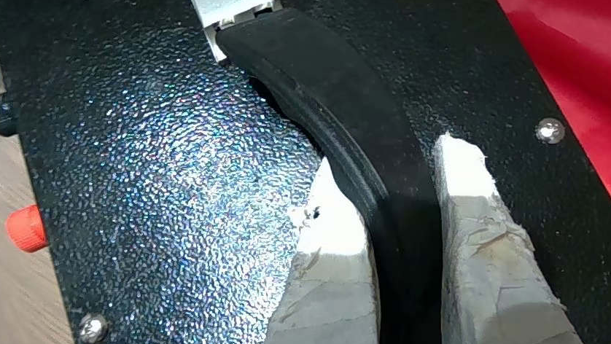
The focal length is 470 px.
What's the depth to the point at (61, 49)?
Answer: about 17.6 cm
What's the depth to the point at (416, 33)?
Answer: about 16.2 cm
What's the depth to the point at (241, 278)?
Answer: about 14.7 cm
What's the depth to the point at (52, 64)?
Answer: about 17.5 cm
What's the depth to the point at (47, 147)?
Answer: about 16.5 cm
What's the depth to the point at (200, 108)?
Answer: about 16.3 cm
